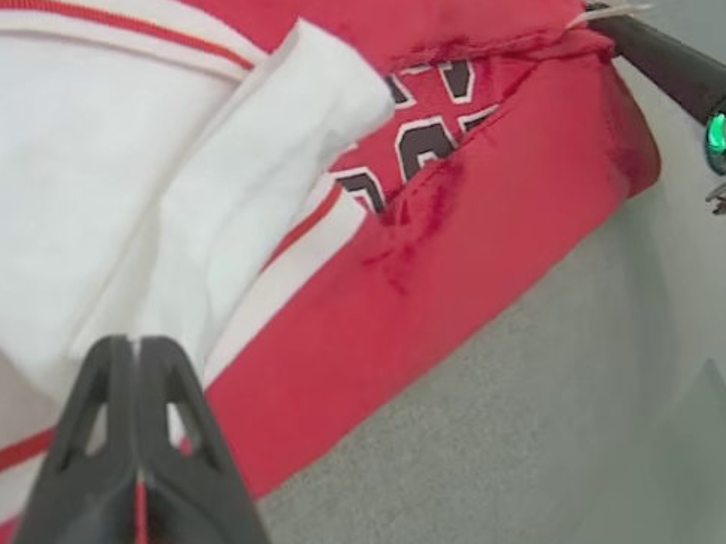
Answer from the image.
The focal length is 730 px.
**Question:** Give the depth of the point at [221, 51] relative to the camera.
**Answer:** 186mm

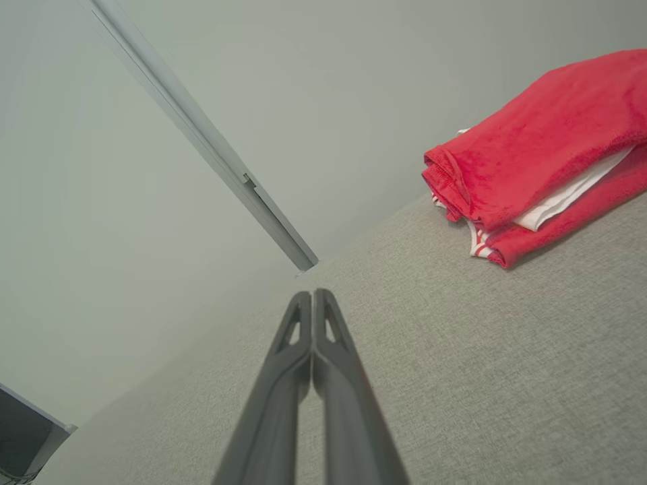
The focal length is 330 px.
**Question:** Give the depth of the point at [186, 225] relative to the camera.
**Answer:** 755mm

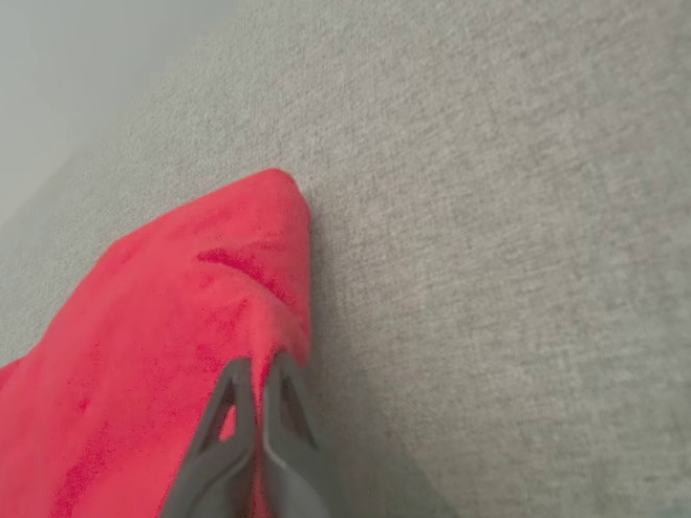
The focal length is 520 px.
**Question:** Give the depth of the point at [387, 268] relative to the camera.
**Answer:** 148mm

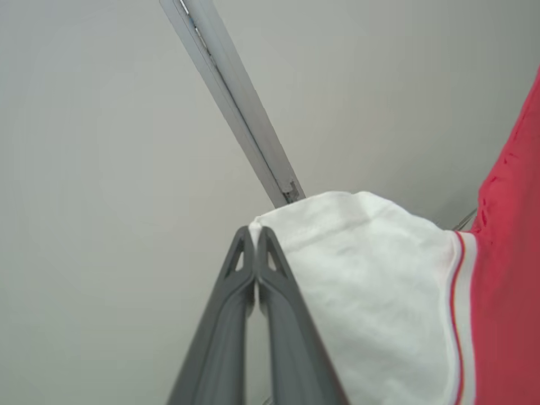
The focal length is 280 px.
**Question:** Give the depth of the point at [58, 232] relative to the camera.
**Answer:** 368mm

